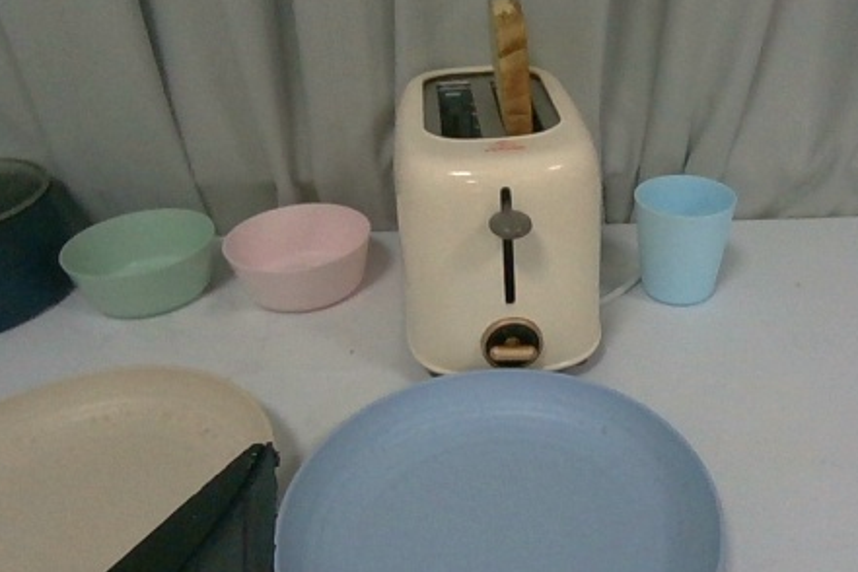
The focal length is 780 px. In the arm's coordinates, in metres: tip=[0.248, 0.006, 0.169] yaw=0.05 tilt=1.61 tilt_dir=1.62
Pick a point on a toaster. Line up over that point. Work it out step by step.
Toaster: at (500, 211)
Where the gripper would land: below the picture
Gap right in the picture ≈ -0.012 m
Gap up in the picture ≈ 0.341 m
Picture right, in the arm's axes = (cos(yaw), sin(yaw)) = (cos(0.05), sin(0.05)) = (0.999, 0.050)
Picture up, in the arm's axes = (-sin(yaw), cos(yaw)) = (-0.050, 0.999)
Move = gap right × picture right + gap up × picture up = -0.012 × (0.999, 0.050) + 0.341 × (-0.050, 0.999) = (-0.029, 0.340) m
Goal = tip + move = (0.248, 0.006) + (-0.029, 0.340) = (0.219, 0.346) m
Length of the move = √((-0.029)² + 0.340²) = 0.341 m
Lined up already (within 0.02 m)? 0.341 ≥ 0.02, so no
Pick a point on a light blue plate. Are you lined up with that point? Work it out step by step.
Light blue plate: at (500, 541)
Where the gripper would land: below the picture
Gap right in the picture ≈ -0.016 m
Gap up in the picture ≈ 0.215 m
Picture right, in the arm's axes = (cos(yaw), sin(yaw)) = (cos(0.05), sin(0.05)) = (0.999, 0.050)
Picture up, in the arm's axes = (-sin(yaw), cos(yaw)) = (-0.050, 0.999)
Move = gap right × picture right + gap up × picture up = -0.016 × (0.999, 0.050) + 0.215 × (-0.050, 0.999) = (-0.027, 0.214) m
Goal = tip + move = (0.248, 0.006) + (-0.027, 0.214) = (0.221, 0.220) m
Length of the move = √((-0.027)² + 0.214²) = 0.216 m
Lined up (within 0.02 m)? 0.216 ≥ 0.02, so no
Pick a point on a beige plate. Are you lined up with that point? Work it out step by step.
Beige plate: at (16, 506)
Where the gripper would land: below the picture
Gap right in the picture ≈ -0.289 m
Gap up in the picture ≈ 0.242 m
Picture right, in the arm's axes = (cos(yaw), sin(yaw)) = (cos(0.05), sin(0.05)) = (0.999, 0.050)
Picture up, in the arm's axes = (-sin(yaw), cos(yaw)) = (-0.050, 0.999)
Move = gap right × picture right + gap up × picture up = -0.289 × (0.999, 0.050) + 0.242 × (-0.050, 0.999) = (-0.301, 0.227) m
Goal = tip + move = (0.248, 0.006) + (-0.301, 0.227) = (-0.053, 0.233) m
Length of the move = √((-0.301)² + 0.227²) = 0.377 m
Lined up (within 0.02 m)? 0.377 ≥ 0.02, so no
